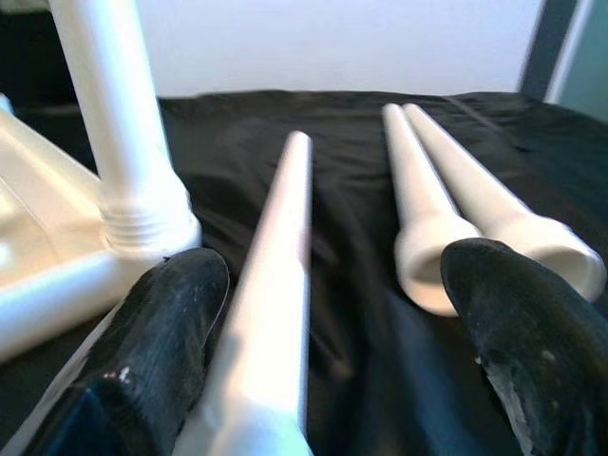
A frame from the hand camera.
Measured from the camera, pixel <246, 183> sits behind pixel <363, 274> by 10.3 cm.
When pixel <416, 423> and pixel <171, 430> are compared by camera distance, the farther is pixel <416, 423>.
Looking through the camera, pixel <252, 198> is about 30.1 cm away.
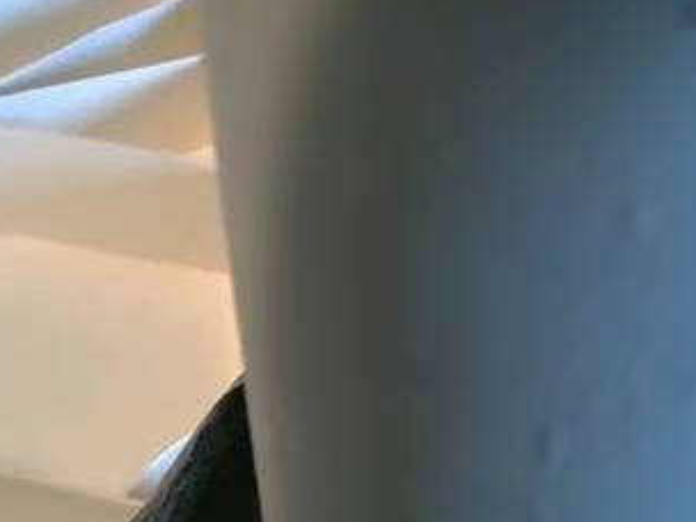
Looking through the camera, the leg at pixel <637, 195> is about 4.4 cm away.
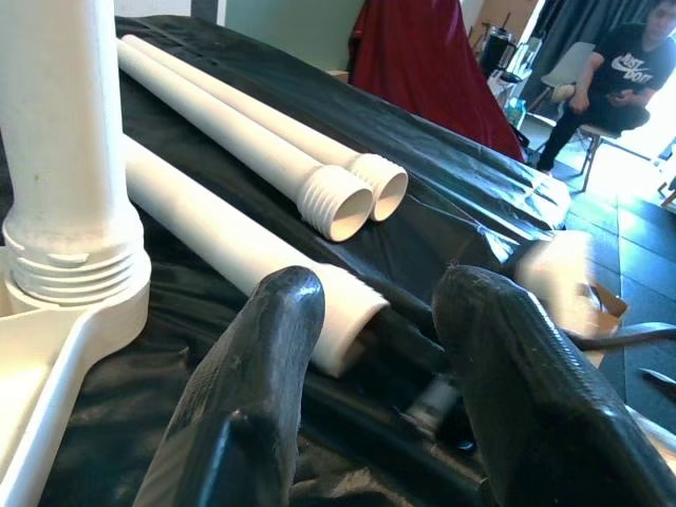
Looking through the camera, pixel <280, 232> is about 29.2 cm away.
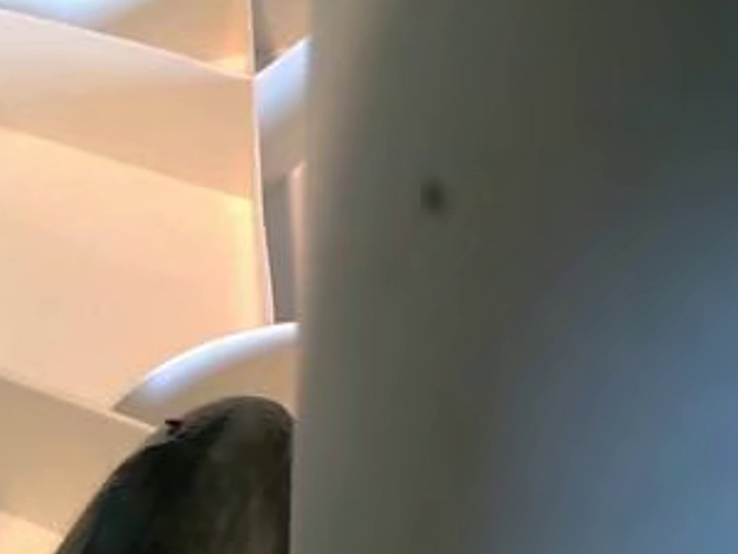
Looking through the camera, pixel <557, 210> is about 4.7 cm away.
